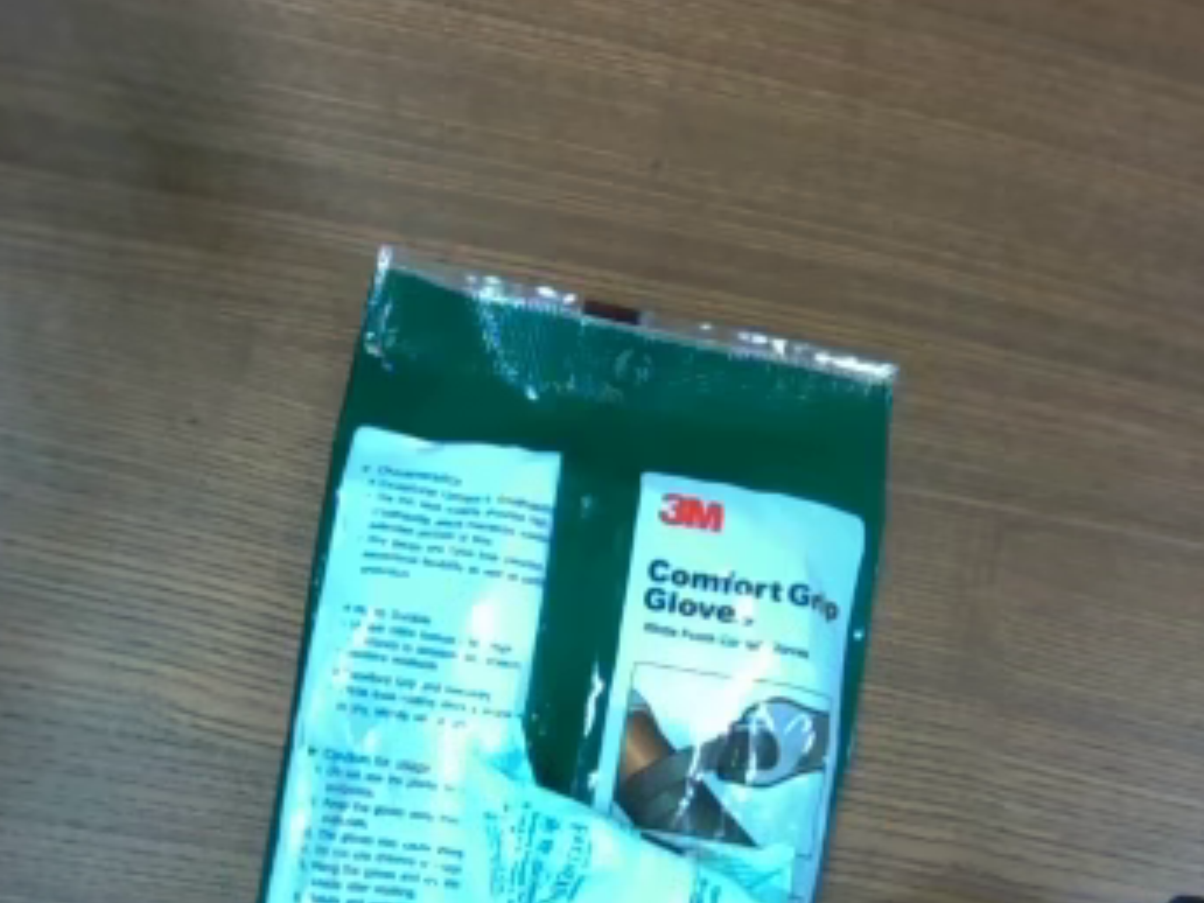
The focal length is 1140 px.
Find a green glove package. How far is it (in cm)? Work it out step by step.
Pixel: (593, 593)
Opposite edges: (294, 720), (826, 809)
Size in the image = √((826 - 294)² + (809 - 720)²) = 539 px
Real size ≈ 12.5 cm
Depth = focal length · real size / size in the image = 1140 · 12.5 / 539 = 26.4 cm
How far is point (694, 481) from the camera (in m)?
0.279
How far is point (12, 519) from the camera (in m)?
0.268
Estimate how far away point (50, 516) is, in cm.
26.9
